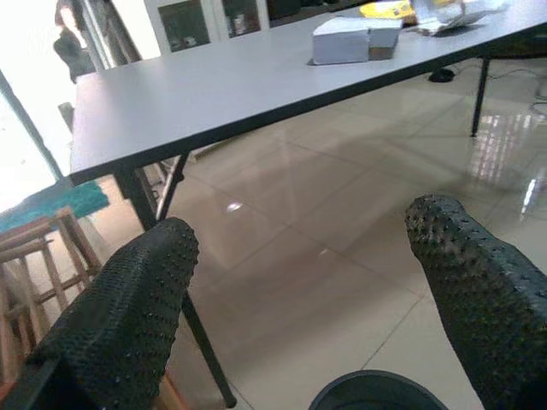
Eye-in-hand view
Input: Estimate the distance from the camera to point column 451, row 237. Use cm.
Output: 8.0 cm.
Input: How much distance separates the camera from point column 126, row 192? Use cm.
Output: 50.1 cm.
Input: How far off is point column 188, row 131 from point column 126, row 192? Use cm.
Output: 12.7 cm.
